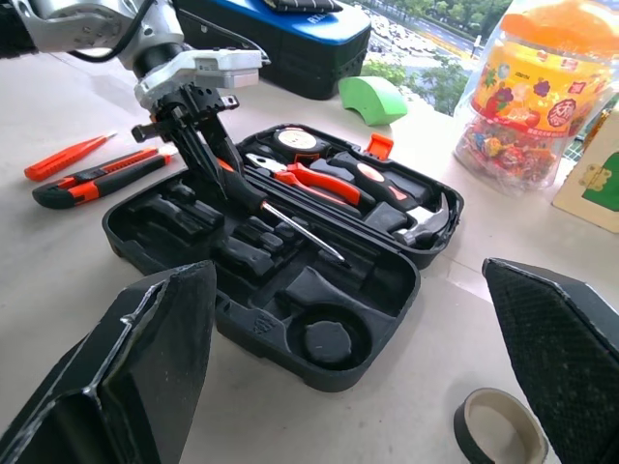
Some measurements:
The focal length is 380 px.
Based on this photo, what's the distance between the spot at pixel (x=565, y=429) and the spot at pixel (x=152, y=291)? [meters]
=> Around 0.081 meters.
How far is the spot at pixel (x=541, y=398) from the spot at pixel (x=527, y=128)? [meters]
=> That's roughly 0.436 meters.
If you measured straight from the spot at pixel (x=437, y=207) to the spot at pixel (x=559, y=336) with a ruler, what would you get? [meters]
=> Looks like 0.330 meters.
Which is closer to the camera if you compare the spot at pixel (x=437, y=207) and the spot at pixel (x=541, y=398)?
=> That would be the spot at pixel (x=541, y=398).
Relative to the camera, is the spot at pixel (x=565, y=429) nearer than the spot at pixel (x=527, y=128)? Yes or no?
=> yes
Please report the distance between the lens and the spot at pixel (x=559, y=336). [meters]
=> The depth is 0.070 meters.
